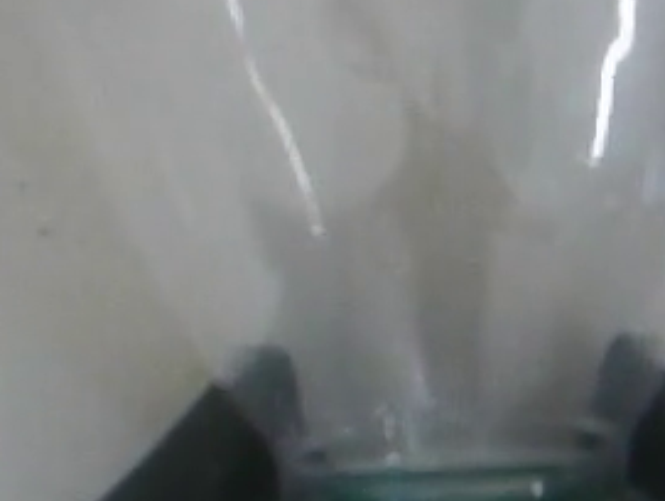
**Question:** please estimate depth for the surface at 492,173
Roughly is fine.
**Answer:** The camera is 5 in from the surface at 492,173.

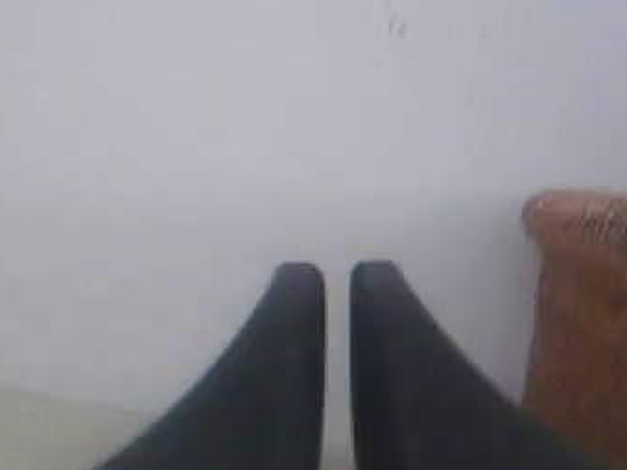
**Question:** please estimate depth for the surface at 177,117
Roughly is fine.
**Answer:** The camera is 26 in from the surface at 177,117.

